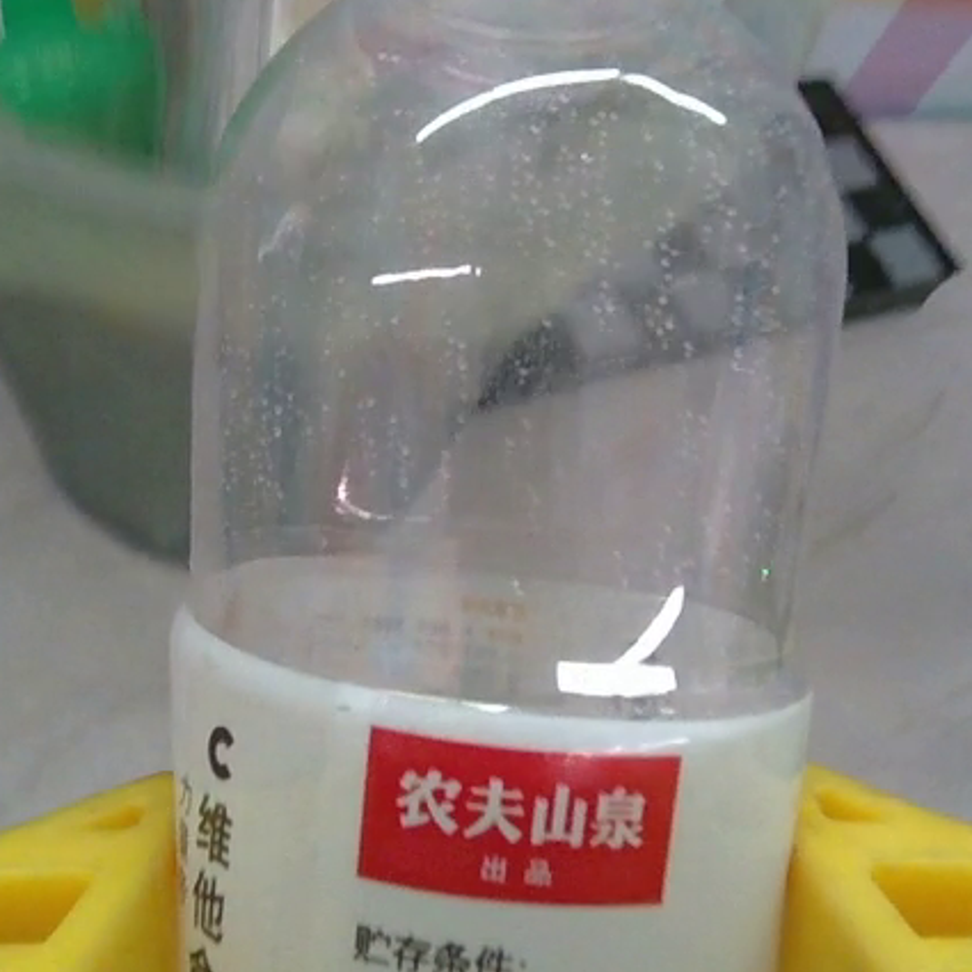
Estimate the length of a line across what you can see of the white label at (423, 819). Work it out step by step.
Physical size ≈ 4.8 cm
Edges: (179, 819), (792, 819)
Size in pixels = 792 − 179 = 613 px
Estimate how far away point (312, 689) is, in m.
0.061
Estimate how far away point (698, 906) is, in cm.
6.3
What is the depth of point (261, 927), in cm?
6.2
